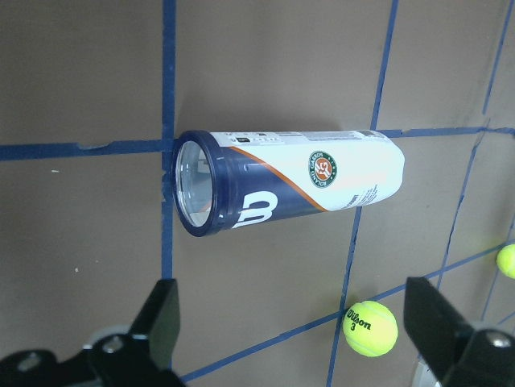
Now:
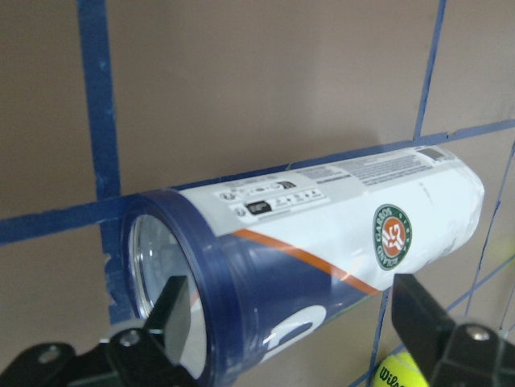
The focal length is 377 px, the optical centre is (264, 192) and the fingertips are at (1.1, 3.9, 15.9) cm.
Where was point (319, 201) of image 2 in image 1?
[278, 142]
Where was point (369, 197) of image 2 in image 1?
[309, 145]
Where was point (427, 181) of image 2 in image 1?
[354, 144]
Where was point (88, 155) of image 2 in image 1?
[160, 113]
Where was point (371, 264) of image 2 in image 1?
[306, 180]
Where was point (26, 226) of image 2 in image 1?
[127, 146]
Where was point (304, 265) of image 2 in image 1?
[263, 168]
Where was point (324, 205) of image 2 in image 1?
[280, 145]
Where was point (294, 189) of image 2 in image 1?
[264, 136]
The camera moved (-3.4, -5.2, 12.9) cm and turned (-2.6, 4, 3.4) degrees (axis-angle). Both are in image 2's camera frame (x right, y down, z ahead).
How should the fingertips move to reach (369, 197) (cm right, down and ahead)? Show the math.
In image 1: (309, 145)
Lens distortion: small
Without the rotation = (309, 145) rotated by (2.6, -4, -3.4) degrees = (279, 126)
Parallax in x = 279 − 369 = -90 px
Pixels from centre = 279 − 264 = 15 px
Depth = (focal length × move right − pixels from centre × move ahead) / parallax = (377 × (-3.4) − 15 × 12.9) / (-90) = (-1281.8 − 193.5) / (-90) = -1475.3 / (-90) = 16.4 cm
Right of the camera = (x − centre x) × depth / focal length = (369 − 264) × 16.4 / 377 = 4.6 cm
Down from the camera = (y − centre y) × depth / focal length = (197 − 192) × 16.4 / 377 = 0.2 cm
Offset = (right, down, depth) − fingertips = (4.6, 0.2, 16.4) − (1.1, 3.9, 15.9) = (3.5, -3.7, 0.5) cm
Would the fingertips close on that exact spot? no
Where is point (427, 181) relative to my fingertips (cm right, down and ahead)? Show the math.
In image 1: (354, 144)
Lens distortion: small
Without the rotation = (354, 144) rotated by (2.6, -4, -3.4) degrees = (324, 123)
Parallax in x = 324 − 427 = -103 px
Pixels from centre = 324 − 264 = 60 px
Depth = (focal length × move right − pixels from centre × move ahead) / parallax = (377 × (-3.4) − 60 × 12.9) / (-103) = (-1281.8 − 774) / (-103) = -2055.8 / (-103) = 20.0 cm
Right of the camera = (x − centre x) × depth / focal length = (427 − 264) × 20.0 / 377 = 8.6 cm
Down from the camera = (y − centre y) × depth / focal length = (181 − 192) × 20.0 / 377 = -0.6 cm
Offset = (right, down, depth) − fingertips = (8.6, -0.6, 20.0) − (1.1, 3.9, 15.9) = (7.5, -4.5, 4.1) cm
Would the fingertips close on that exact spot? no
